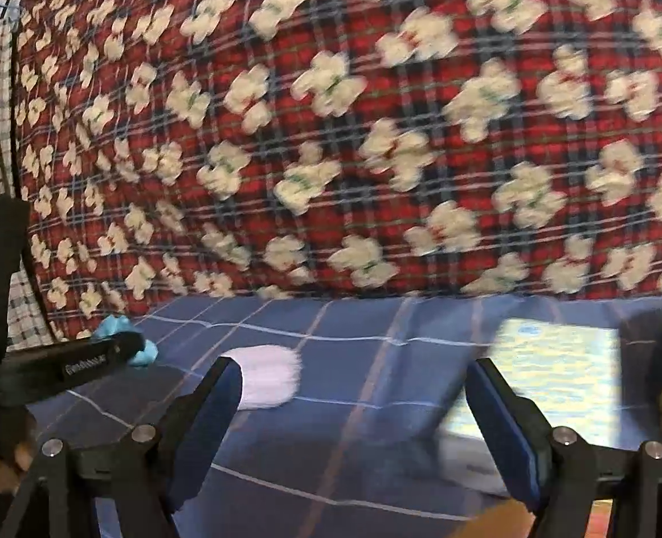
Between the spot at (90,318) and the spot at (645,331), the one more in the foreground is the spot at (645,331).
Along the camera's viewing axis, the spot at (173,96) is 38.9 centimetres out.
The spot at (388,37) has a depth from the camera of 29.3 centimetres.
For the spot at (377,212) versus the spot at (163,266), closer to the camera is the spot at (377,212).
The distance from the camera to the spot at (629,404) is 17.9 centimetres.
